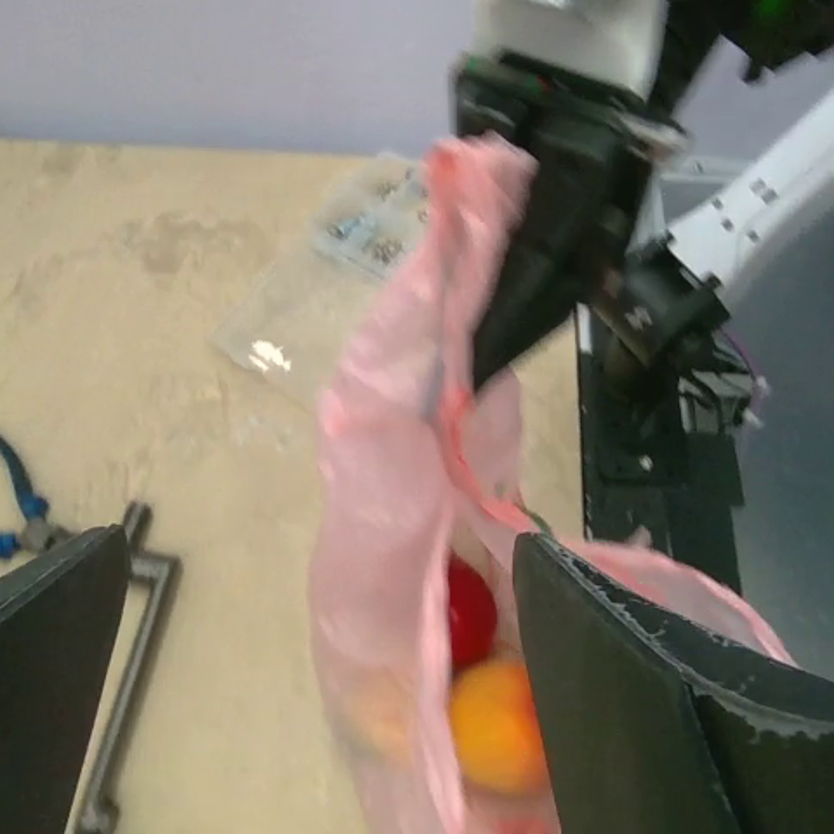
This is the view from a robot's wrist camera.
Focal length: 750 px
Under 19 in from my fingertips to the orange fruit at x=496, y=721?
yep
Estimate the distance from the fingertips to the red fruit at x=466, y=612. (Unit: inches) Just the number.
14.3
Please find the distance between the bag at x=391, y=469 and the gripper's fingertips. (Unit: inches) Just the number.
6.5
